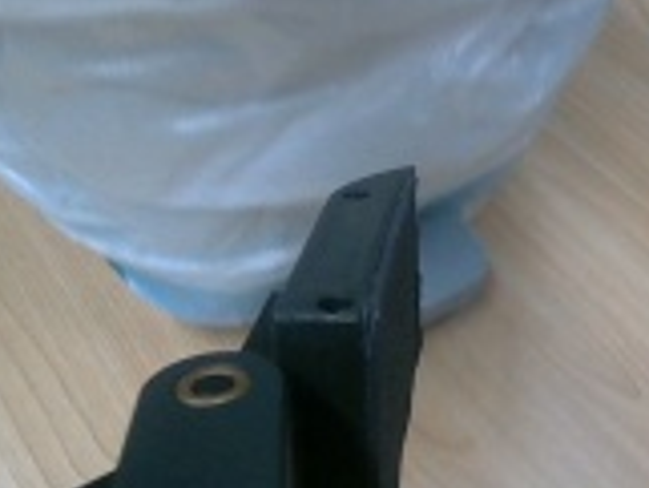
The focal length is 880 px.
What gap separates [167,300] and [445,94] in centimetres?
13.5

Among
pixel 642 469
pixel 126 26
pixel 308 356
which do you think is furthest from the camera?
pixel 642 469

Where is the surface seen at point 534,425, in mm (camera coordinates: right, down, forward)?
(75, 65, 307)

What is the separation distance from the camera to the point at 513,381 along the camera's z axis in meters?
0.32

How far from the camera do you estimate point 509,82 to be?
0.23 metres

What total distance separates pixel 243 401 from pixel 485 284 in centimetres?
28.3

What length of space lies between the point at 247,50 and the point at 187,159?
0.04 metres

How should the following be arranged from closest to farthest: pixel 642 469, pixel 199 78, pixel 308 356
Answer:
1. pixel 308 356
2. pixel 199 78
3. pixel 642 469

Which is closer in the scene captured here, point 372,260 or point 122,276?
point 372,260

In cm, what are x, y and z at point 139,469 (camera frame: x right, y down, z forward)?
(-1.2, 1.5, 6.3)

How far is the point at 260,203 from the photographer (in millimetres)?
252

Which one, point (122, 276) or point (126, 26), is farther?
point (122, 276)

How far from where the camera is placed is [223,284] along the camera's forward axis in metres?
0.29

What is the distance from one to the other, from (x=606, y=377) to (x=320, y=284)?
0.866ft

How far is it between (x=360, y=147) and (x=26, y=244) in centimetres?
18.0

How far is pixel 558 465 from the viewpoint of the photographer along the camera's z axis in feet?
0.98

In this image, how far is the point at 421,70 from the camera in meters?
0.22

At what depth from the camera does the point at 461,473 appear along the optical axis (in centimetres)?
30.0

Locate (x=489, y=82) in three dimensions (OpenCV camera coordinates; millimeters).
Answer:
(44, -43, 228)

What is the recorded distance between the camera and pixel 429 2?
0.669 ft

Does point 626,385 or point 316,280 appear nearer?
point 316,280

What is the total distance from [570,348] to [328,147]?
140 mm

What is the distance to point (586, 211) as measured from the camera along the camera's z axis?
1.184 ft
